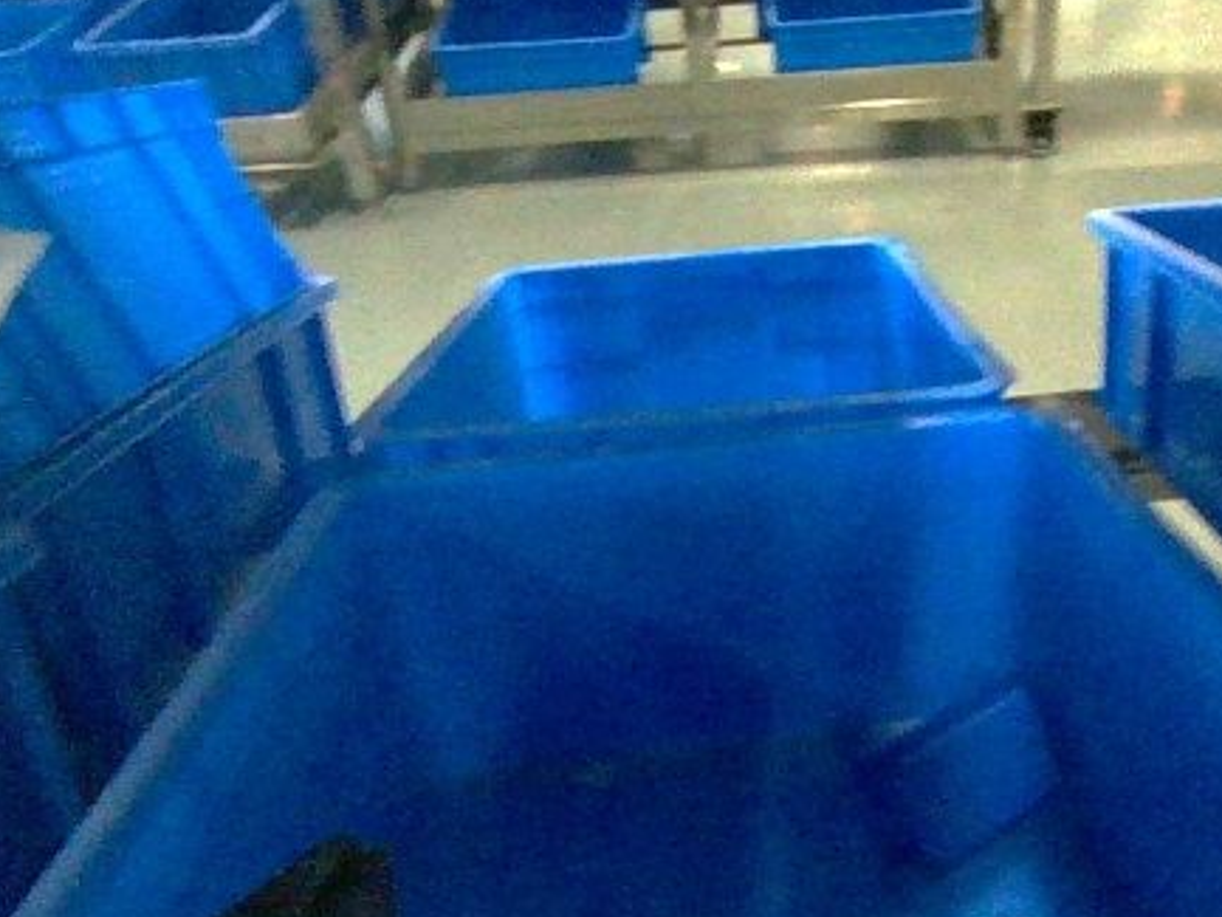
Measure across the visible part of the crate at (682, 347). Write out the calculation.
True span ≈ 32.2 cm
Endpoints: (405, 373), (964, 322)
Span in pixels = √((964 - 405)² + (373 - 322)²) = 561 px
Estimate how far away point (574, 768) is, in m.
0.547
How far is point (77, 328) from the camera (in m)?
0.594
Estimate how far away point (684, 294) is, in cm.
90.7
